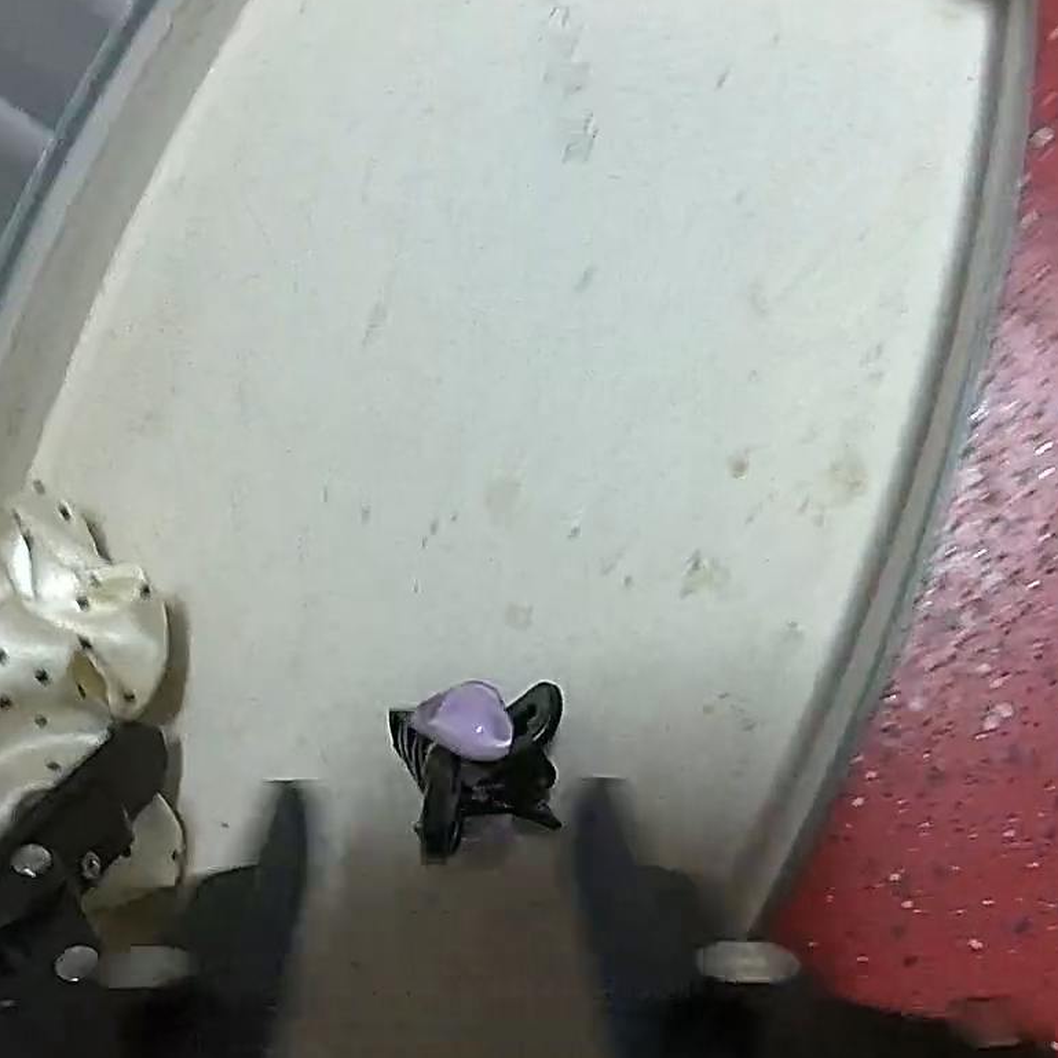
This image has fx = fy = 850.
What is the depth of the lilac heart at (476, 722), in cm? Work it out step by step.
Physical span ≈ 1.5 cm
Opposite edges: (434, 696), (511, 744)
Span in pixels = √((511 − 434)² + (744 − 696)²) = 91 px
Distance = focal length × physical span / span in pixels = 850 × 1.5 / 91 = 14.0 cm
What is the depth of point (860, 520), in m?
0.135
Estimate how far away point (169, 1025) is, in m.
0.077
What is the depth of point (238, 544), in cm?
18.3
